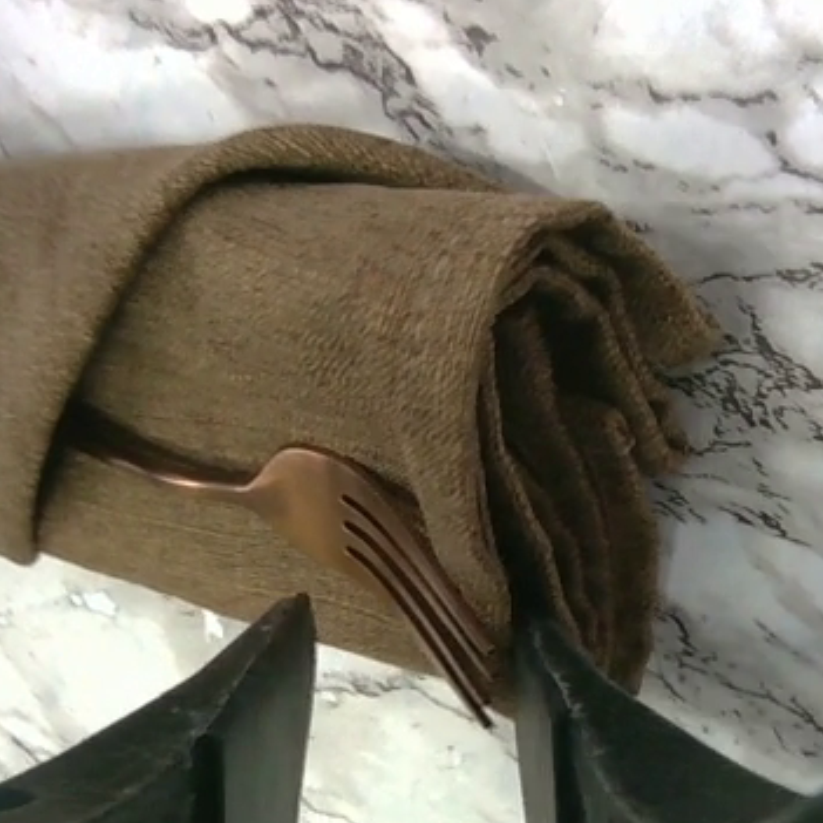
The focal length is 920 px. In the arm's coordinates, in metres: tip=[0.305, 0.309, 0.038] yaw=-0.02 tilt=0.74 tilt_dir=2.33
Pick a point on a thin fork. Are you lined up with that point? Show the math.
Thin fork: at (322, 500)
Spot straight below the gripper: (409, 628)
Gap right in the image ≈ -0.015 m
Gap up in the image ≈ 0.020 m
Image right, in the arm's axes = (cos(yaw), sin(yaw)) = (cos(-0.02), sin(-0.02)) = (1.000, -0.020)
Image up, in the arm's axes = (-sin(yaw), cos(yaw)) = (0.020, 1.000)
Move = gap right × image right + gap up × image up = -0.015 × (1.000, -0.020) + 0.020 × (0.020, 1.000) = (-0.015, 0.020) m
New position = tip + move = (0.305, 0.309) + (-0.015, 0.020) = (0.290, 0.329) m
Length of the move = √((-0.015)² + 0.020²) = 0.025 m
Lined up (within 0.02 m)? 0.025 ≥ 0.02, so no
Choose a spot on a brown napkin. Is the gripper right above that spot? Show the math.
Brown napkin: at (259, 291)
Spot straight below the gripper: (409, 628)
Gap right in the image ≈ -0.016 m
Gap up in the image ≈ 0.054 m
Image right, in the arm's axes = (cos(yaw), sin(yaw)) = (cos(-0.02), sin(-0.02)) = (1.000, -0.020)
Image up, in the arm's axes = (-sin(yaw), cos(yaw)) = (0.020, 1.000)
Move = gap right × image right + gap up × image up = -0.016 × (1.000, -0.020) + 0.054 × (0.020, 1.000) = (-0.015, 0.054) m
New position = tip + move = (0.305, 0.309) + (-0.015, 0.054) = (0.290, 0.363) m
Length of the move = √((-0.015)² + 0.054²) = 0.056 m
Lined up (within 0.02 m)? 0.056 ≥ 0.02, so no
